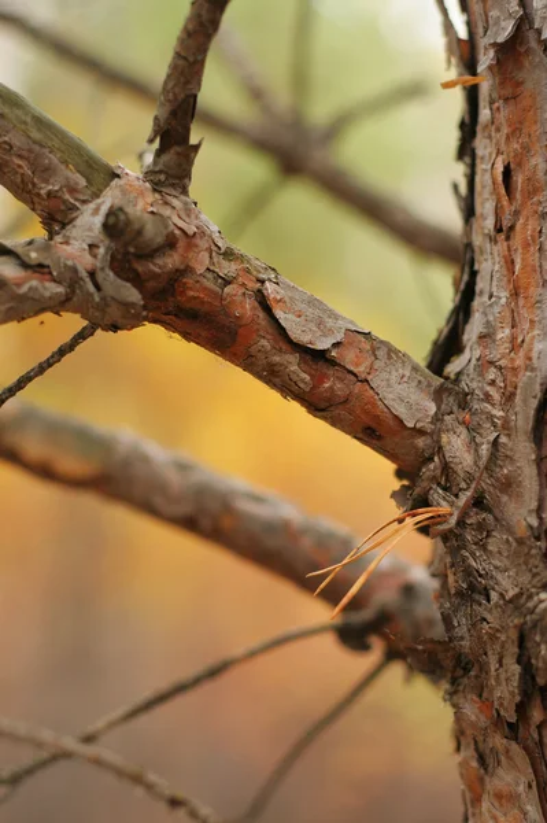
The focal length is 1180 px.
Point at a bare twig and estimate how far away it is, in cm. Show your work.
Location: (307, 742)
Opposite edges: (239, 820), (383, 660)
Size in the image = sqrt((383 - 239)^2 + (820 - 660)^2) = 215 px
Physical size ≈ 10.3 cm
Depth = focal length * physical size / size in the image = 1180 * 10.3 / 215 = 56.5 cm
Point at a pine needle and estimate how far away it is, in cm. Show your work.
Location: (381, 541)
Opposite edges: (315, 594), (444, 506)
Size in the image = sqrt((444 - 315)^2 + (594 - 506)^2) = 156 px
Physical size ≈ 5.1 cm
Depth = focal length * physical size / size in the image = 1180 * 5.1 / 156 = 38.6 cm
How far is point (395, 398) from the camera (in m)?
0.38
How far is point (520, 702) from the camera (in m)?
0.37
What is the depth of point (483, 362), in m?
0.40
